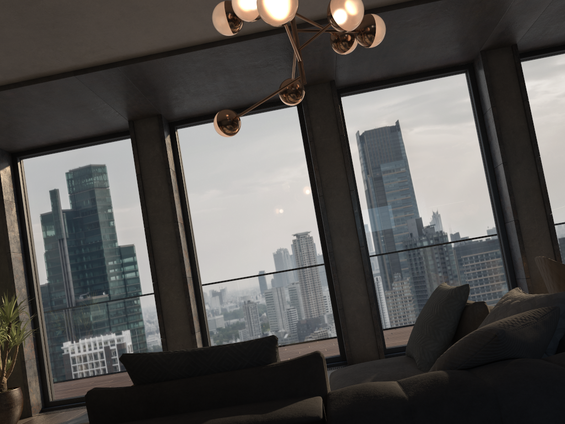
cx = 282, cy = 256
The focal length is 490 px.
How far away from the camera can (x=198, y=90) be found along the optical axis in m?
4.90

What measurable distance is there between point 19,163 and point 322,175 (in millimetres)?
3572

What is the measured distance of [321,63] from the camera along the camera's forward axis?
4.76 m

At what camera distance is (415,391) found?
128cm

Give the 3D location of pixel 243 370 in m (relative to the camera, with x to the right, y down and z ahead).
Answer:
(-0.12, 0.36, 1.52)

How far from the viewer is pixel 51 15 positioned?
341cm

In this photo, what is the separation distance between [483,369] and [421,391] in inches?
9.2

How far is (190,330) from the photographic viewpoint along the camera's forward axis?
17.1ft

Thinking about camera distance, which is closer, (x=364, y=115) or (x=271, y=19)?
(x=271, y=19)

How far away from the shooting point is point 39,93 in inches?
173

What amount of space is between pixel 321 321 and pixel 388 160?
75.6 inches

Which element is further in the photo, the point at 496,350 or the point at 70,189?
the point at 70,189

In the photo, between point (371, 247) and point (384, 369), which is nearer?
point (384, 369)

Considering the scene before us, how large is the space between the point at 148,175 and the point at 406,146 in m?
2.86

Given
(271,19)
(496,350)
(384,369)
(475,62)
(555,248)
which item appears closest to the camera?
(496,350)

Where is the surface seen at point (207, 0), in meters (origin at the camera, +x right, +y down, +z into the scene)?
(-0.54, -1.86, 3.53)

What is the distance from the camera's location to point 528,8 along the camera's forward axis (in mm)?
4354

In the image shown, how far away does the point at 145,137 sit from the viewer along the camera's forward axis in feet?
17.6

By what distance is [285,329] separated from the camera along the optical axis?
17.7ft

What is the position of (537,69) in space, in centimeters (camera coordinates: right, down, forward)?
(279, -204, 532)

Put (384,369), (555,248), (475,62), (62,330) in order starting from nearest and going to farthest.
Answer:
(384,369) < (555,248) < (475,62) < (62,330)

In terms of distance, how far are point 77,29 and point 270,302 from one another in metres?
3.16

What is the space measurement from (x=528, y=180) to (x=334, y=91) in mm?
2214
